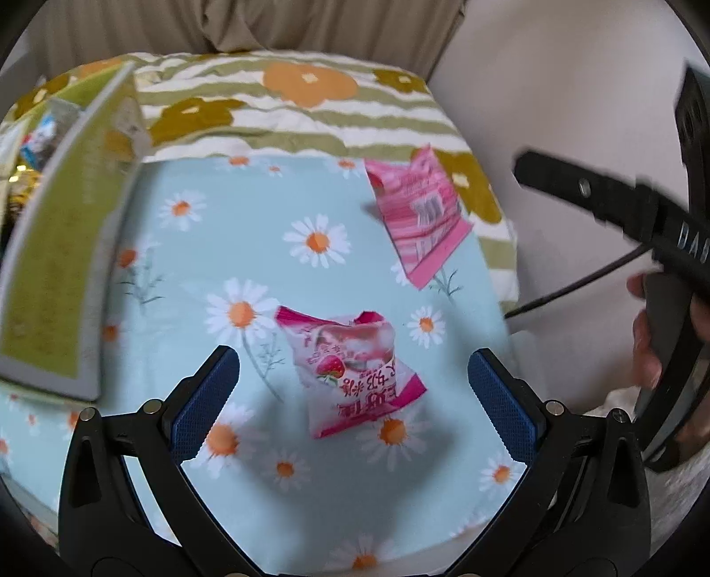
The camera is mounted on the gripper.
The range from the camera to the daisy-print tabletop near (187, 275) is 22.0 cm.
In camera coordinates, the strawberry snack packet near (351, 373) has a depth of 20.3 cm.
The camera sees the surface at (303, 119) at a depth of 65.3 cm.
